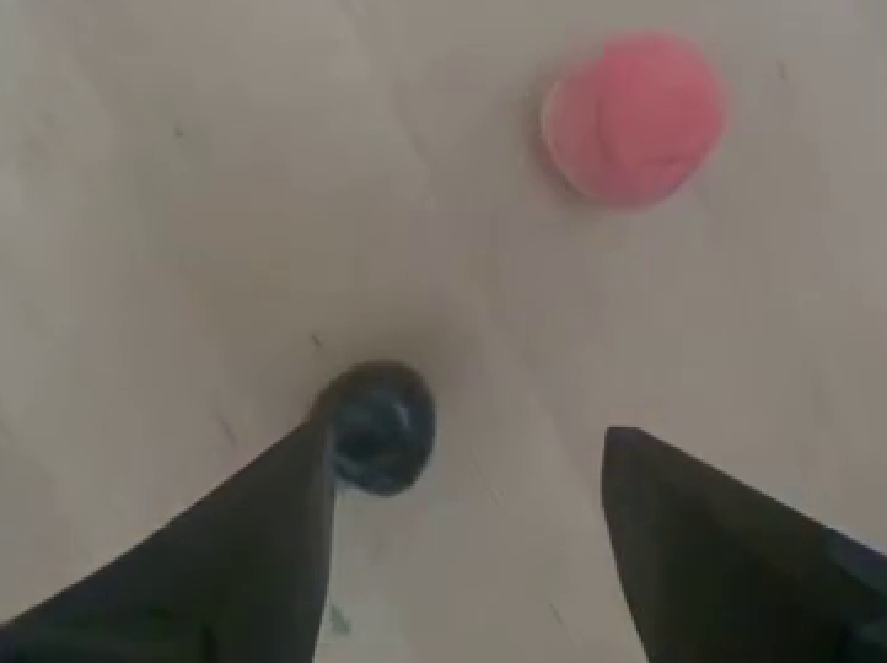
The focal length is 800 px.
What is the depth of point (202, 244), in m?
0.150
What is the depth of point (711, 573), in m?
0.077
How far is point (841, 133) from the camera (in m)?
0.163
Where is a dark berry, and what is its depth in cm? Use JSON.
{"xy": [377, 428], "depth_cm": 14.6}
